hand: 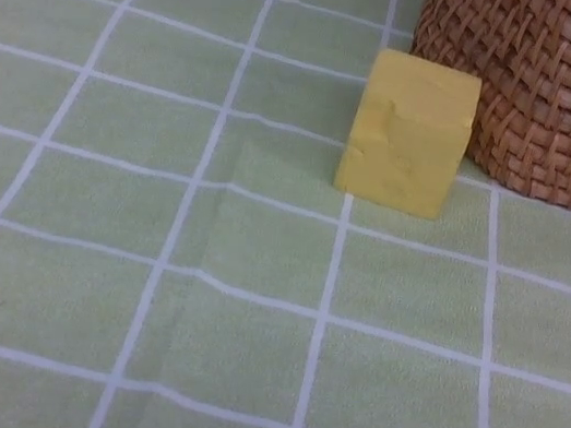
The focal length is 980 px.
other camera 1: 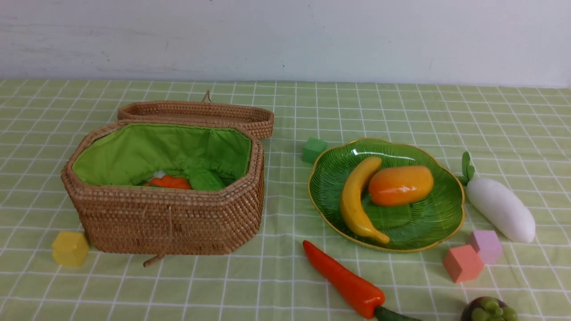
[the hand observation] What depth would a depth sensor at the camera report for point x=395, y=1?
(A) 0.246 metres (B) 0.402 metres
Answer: (B) 0.402 metres
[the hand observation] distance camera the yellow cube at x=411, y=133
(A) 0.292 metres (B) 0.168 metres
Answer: (A) 0.292 metres
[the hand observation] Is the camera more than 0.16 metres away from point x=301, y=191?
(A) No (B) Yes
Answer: (B) Yes
